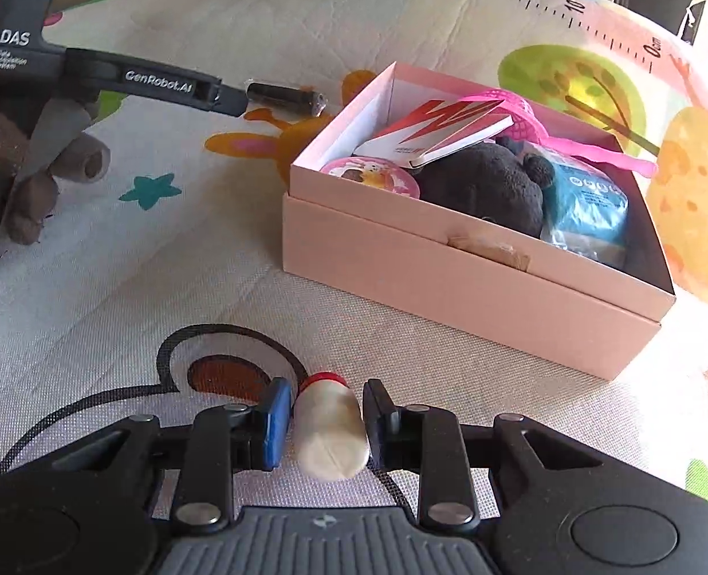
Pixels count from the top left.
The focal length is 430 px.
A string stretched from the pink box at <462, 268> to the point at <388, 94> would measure 17.9 cm.
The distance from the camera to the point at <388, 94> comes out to 30.7 cm.
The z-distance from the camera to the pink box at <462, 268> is 19.8 cm.
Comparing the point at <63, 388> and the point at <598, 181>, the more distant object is the point at <598, 181>.
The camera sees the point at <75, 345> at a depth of 18.7 cm.
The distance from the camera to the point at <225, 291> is 22.6 cm.
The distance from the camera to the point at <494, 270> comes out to 19.3 cm.
